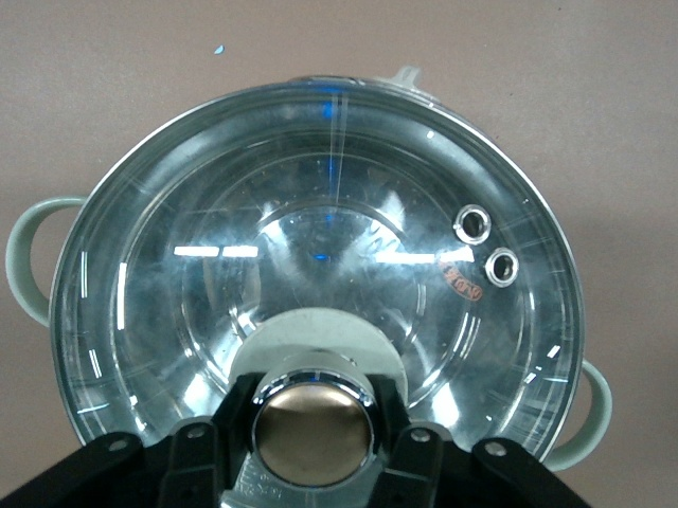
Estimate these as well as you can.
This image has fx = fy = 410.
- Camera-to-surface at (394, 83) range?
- 11.2 in.
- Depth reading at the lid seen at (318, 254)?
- 8.5 in.
